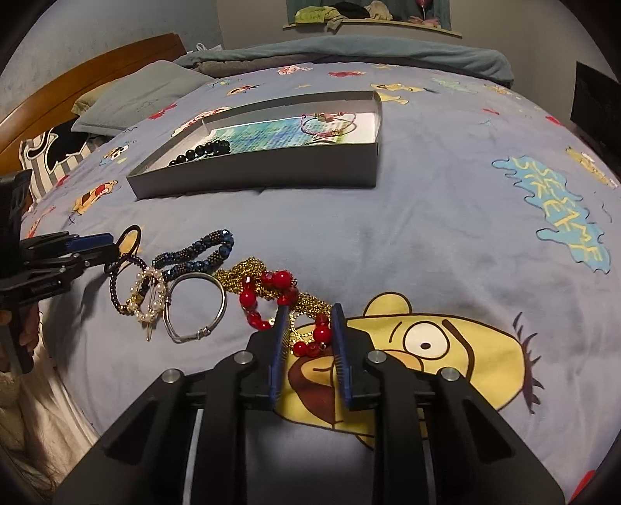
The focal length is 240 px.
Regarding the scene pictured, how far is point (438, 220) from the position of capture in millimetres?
133

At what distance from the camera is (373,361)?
0.071 metres

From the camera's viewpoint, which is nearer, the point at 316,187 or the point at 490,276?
the point at 490,276

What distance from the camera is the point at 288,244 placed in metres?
0.143

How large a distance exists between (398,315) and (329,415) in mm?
57

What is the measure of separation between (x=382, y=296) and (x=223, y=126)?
37.8 cm

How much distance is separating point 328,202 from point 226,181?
9.9 centimetres

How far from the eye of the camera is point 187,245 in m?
0.162

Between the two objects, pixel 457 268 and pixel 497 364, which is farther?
pixel 457 268

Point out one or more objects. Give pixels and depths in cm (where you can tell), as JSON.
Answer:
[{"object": "blue beaded bracelet", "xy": [198, 255]}, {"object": "silver bangle", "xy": [196, 305]}, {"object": "grey tray", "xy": [252, 179], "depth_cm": 18.9}, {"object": "wooden headboard", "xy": [78, 74]}]

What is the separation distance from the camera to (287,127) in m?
0.288

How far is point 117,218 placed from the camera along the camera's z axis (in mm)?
221

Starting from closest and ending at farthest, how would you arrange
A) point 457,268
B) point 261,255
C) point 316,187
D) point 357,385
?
1. point 357,385
2. point 457,268
3. point 261,255
4. point 316,187

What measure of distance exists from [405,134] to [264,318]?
24.6cm

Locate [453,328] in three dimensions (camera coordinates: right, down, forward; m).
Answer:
(0.069, 0.035, 0.093)

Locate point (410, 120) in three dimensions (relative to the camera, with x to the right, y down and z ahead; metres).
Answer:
(0.139, -0.182, 0.267)

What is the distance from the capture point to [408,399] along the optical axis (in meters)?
0.054

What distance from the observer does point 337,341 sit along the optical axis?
0.294 feet
